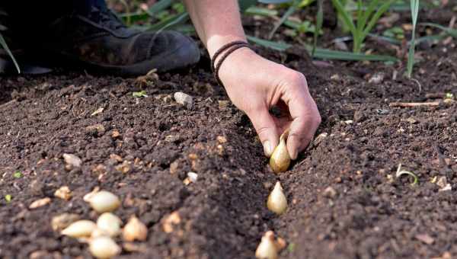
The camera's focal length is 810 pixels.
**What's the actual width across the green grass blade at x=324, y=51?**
I'd put it at 1.2 centimeters.

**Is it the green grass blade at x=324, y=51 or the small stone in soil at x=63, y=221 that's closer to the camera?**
I'd say the small stone in soil.

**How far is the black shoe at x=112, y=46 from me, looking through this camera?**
The depth is 112.7 centimeters.

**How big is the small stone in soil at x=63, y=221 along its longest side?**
It's 2.8 centimeters long.

